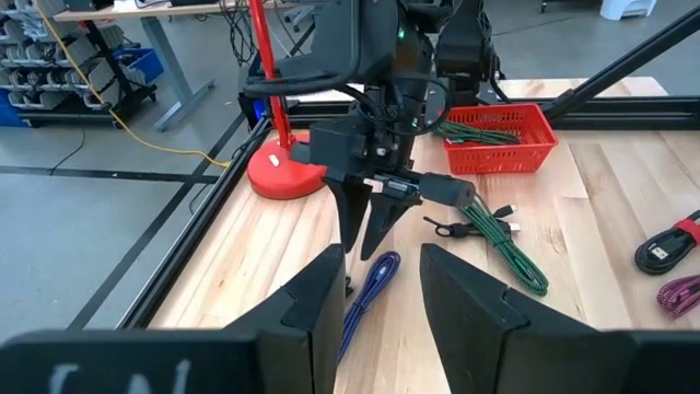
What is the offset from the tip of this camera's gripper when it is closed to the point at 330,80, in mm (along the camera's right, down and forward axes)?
(-26, -106, 147)

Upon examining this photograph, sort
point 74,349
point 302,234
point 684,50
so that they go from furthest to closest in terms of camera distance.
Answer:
point 684,50 → point 302,234 → point 74,349

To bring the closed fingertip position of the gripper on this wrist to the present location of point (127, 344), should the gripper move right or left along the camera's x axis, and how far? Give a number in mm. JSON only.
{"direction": "left", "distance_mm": 32}

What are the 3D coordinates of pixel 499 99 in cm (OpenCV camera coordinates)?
(27.1, -18.8, 65.3)

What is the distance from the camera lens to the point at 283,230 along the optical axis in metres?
0.500

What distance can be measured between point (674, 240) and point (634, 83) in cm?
42.5

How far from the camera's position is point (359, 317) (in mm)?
386

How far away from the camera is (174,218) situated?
1.842 meters

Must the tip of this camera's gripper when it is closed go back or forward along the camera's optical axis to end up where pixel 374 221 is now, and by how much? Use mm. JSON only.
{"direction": "forward", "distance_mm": 221}

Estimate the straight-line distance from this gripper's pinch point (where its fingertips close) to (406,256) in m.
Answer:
0.340

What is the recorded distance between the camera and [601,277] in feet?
1.272

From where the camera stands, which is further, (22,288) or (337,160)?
(22,288)

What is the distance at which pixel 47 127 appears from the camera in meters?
2.794

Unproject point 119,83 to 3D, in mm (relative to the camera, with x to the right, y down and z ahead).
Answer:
(-1736, -869, 2610)

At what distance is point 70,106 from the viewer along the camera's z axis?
104.84 inches

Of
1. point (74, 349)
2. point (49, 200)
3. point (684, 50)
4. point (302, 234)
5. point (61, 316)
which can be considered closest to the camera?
point (74, 349)

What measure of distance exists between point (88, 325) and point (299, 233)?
57.07 inches

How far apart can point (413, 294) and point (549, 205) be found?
0.759 ft

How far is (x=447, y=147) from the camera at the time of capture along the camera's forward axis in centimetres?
50.3

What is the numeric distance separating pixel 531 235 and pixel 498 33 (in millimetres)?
3307

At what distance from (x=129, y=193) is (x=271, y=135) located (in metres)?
1.790

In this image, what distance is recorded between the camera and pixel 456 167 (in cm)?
52.7

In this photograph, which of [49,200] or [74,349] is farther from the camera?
[49,200]

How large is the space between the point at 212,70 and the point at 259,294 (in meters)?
3.322

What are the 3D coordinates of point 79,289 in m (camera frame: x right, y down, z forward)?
(-1.228, 0.399, 1.571)

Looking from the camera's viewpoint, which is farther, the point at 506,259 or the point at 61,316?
the point at 61,316

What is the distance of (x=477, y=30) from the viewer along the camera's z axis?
515 mm
